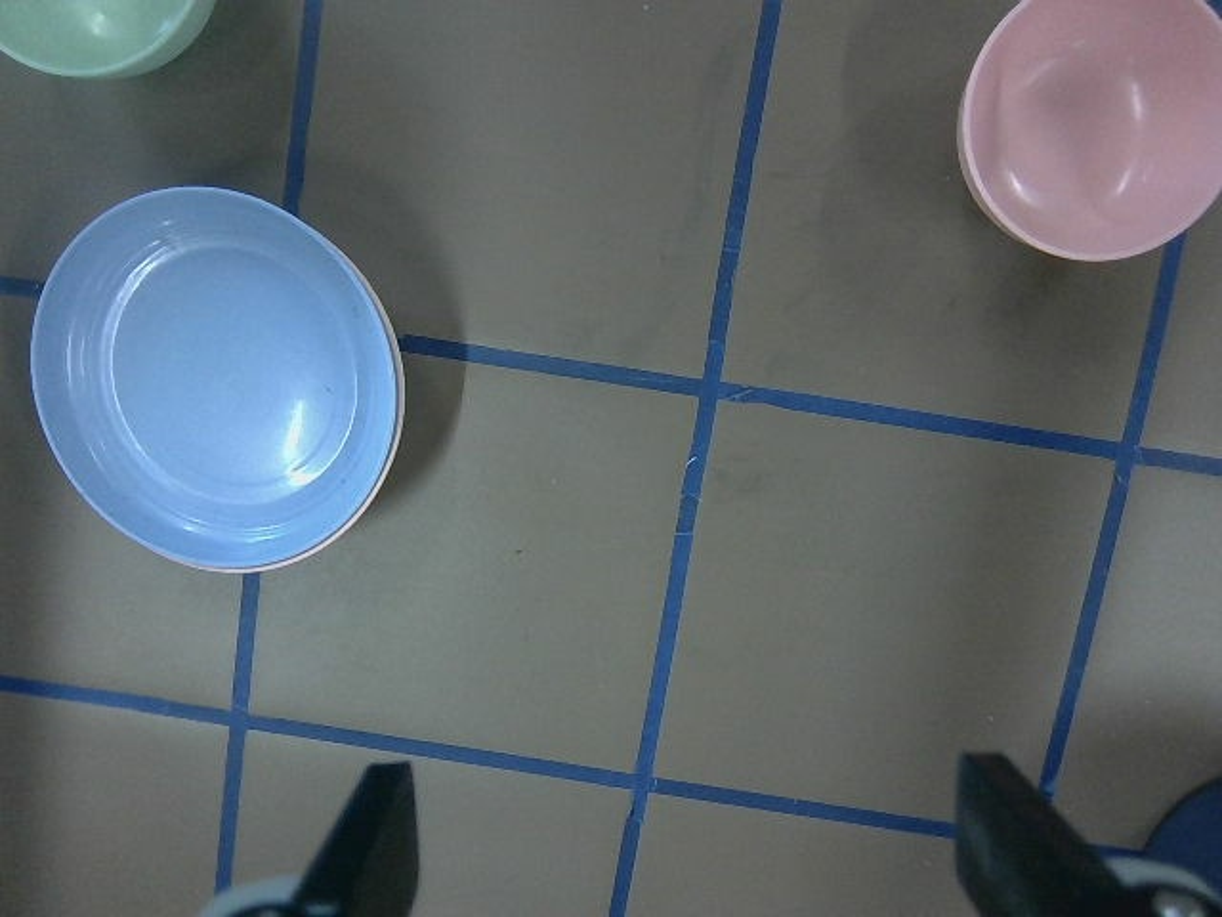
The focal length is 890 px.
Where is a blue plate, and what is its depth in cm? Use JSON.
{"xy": [214, 352], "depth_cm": 49.7}
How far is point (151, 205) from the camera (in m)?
0.455
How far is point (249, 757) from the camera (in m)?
0.543
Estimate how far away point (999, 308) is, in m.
0.493
